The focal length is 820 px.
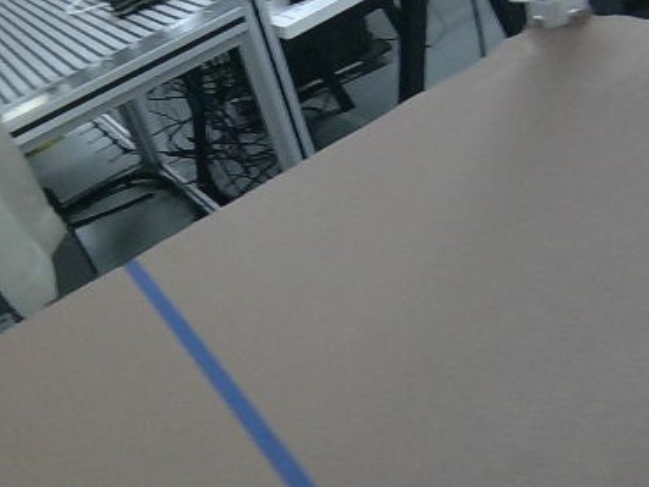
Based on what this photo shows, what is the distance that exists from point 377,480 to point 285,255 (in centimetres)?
19.7

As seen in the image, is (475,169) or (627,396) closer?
(627,396)

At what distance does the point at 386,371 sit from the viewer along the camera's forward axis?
0.412 meters

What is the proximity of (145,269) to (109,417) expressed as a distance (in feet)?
0.449

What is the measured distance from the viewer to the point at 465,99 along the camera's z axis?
0.614m

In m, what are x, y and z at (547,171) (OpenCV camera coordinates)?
(0.136, -0.044, 0.508)

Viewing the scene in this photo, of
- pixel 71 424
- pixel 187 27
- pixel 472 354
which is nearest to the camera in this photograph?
pixel 472 354

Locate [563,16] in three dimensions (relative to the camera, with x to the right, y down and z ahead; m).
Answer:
(0.187, -0.178, 0.649)

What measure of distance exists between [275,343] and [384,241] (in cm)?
9.7

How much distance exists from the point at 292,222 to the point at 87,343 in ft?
0.515

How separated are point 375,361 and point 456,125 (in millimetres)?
230

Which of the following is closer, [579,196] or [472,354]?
[472,354]

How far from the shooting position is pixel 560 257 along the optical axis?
0.440 meters

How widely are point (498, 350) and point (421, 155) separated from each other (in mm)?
206

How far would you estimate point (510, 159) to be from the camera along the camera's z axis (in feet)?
1.744

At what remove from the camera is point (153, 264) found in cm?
56.7

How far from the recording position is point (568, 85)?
1.911 ft

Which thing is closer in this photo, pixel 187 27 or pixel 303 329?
pixel 303 329

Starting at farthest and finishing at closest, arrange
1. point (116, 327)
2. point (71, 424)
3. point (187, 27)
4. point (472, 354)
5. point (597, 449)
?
point (187, 27)
point (116, 327)
point (71, 424)
point (472, 354)
point (597, 449)

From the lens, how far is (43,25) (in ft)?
3.899

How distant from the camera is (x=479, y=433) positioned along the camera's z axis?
0.363 meters

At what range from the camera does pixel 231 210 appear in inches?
23.37

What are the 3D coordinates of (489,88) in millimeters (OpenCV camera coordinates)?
(123, -115, 615)
